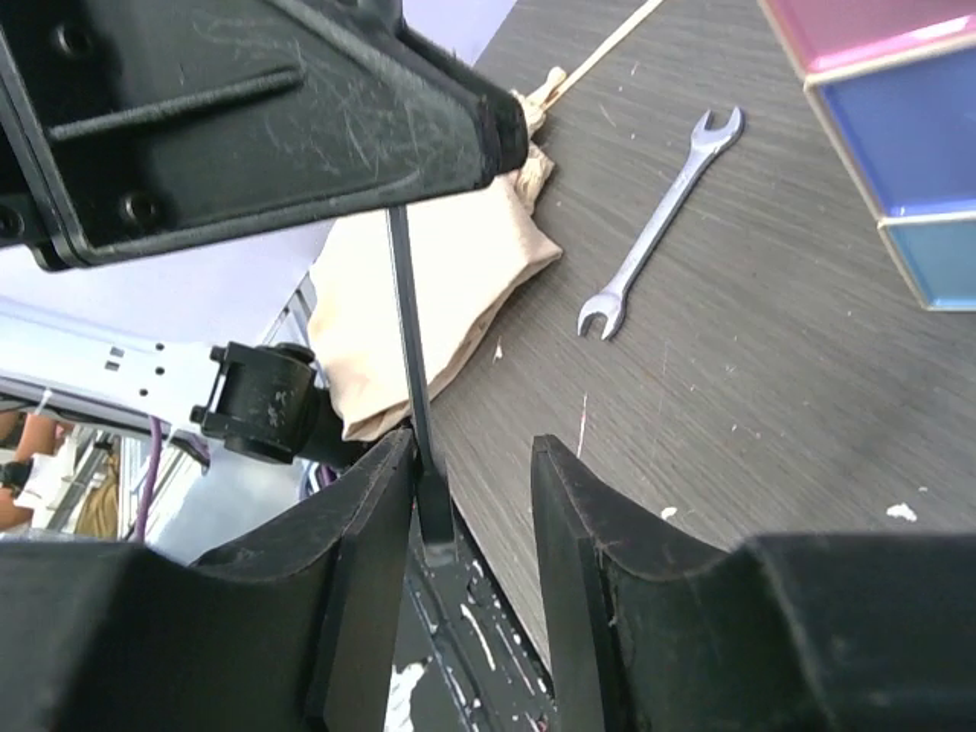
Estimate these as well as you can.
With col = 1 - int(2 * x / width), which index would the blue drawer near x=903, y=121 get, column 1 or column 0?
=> column 0
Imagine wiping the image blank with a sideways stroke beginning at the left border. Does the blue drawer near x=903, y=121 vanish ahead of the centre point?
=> no
